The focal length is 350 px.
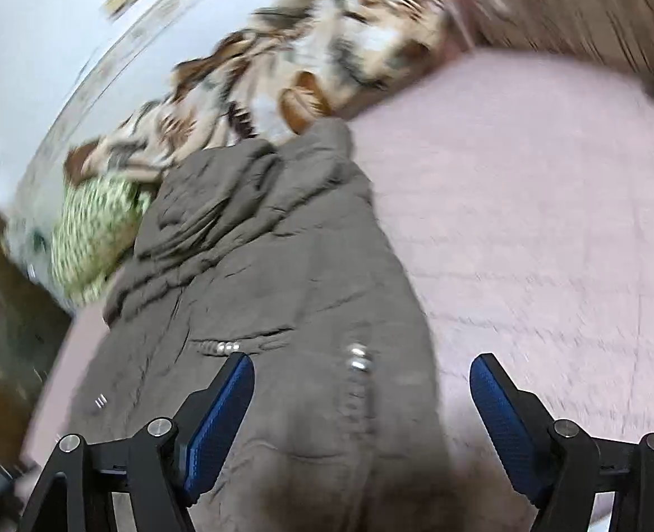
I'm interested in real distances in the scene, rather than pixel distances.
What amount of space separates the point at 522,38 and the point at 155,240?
0.694 m

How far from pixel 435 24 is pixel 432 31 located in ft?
0.059

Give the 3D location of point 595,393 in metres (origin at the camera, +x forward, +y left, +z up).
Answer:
(0.119, -0.126, -0.062)

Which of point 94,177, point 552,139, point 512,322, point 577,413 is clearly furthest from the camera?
point 94,177

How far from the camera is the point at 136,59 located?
32.34 inches

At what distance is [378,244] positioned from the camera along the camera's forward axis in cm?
24.6

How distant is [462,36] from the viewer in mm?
587

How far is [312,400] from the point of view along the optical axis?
0.176 m

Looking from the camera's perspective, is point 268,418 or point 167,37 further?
point 167,37

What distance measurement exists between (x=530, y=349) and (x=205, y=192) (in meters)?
0.446

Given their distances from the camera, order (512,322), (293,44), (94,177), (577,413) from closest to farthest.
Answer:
(577,413), (512,322), (293,44), (94,177)

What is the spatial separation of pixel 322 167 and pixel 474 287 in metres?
0.243

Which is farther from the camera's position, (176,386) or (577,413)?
(176,386)

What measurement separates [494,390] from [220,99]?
78.1cm

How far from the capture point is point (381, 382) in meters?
0.161

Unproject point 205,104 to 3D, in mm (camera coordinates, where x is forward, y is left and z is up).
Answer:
(712, 294, 374)

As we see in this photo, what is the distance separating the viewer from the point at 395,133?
461mm

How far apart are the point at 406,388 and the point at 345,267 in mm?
109

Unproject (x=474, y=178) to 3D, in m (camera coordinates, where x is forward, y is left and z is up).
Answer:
(0.284, -0.132, 0.079)

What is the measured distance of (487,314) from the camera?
187mm

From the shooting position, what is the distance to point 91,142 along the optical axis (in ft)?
2.829

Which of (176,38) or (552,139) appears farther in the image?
(176,38)

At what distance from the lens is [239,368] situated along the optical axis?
0.100 meters
